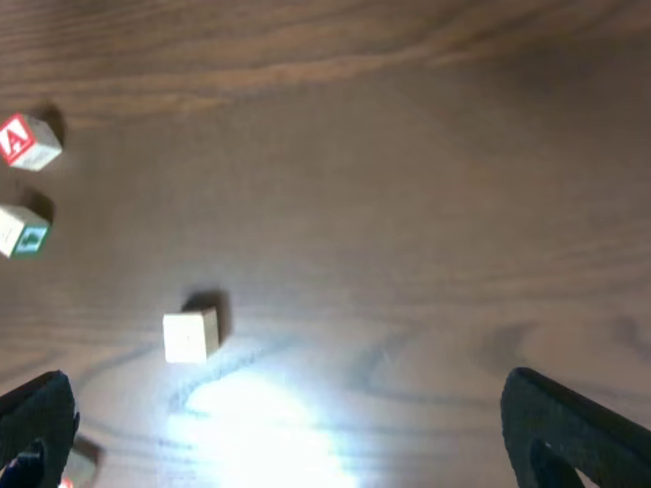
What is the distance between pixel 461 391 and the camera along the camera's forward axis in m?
0.308

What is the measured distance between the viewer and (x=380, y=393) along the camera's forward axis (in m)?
0.313

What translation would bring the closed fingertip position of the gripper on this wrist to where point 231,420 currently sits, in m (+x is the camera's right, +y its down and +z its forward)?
(-0.061, 0.098, 0.230)

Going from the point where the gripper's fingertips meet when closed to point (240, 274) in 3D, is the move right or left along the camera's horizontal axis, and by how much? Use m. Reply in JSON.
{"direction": "left", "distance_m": 0.053}

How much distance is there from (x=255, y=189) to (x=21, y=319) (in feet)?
0.750

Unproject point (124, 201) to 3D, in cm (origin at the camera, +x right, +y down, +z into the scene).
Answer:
(-15.8, -3.4, 33.1)

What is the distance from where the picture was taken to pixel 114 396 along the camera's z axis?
0.334 meters

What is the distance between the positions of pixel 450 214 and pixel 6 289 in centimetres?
35.9

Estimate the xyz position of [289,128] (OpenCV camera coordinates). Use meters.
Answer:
(-0.027, -0.084, 0.317)

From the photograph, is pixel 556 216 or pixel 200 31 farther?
pixel 200 31

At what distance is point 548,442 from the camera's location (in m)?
0.080

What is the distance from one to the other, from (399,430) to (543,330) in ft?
0.384

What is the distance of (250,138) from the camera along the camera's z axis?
1.050 ft

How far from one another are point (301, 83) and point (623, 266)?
24.3 centimetres

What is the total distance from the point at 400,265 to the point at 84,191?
0.251 m

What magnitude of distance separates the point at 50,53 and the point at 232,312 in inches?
10.18

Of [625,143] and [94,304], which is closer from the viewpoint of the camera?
[625,143]

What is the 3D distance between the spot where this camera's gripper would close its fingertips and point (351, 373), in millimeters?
230

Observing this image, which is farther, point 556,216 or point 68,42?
point 68,42

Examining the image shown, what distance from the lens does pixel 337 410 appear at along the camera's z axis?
1.039ft

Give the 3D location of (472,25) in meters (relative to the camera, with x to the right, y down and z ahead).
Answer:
(0.098, -0.147, 0.303)

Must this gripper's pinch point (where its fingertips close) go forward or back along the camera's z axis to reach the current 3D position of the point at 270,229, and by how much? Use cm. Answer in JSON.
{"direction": "forward", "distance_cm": 22.5}

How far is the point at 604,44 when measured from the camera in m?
0.296

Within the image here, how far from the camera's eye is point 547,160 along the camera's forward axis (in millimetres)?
300

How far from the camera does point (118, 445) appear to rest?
335 millimetres
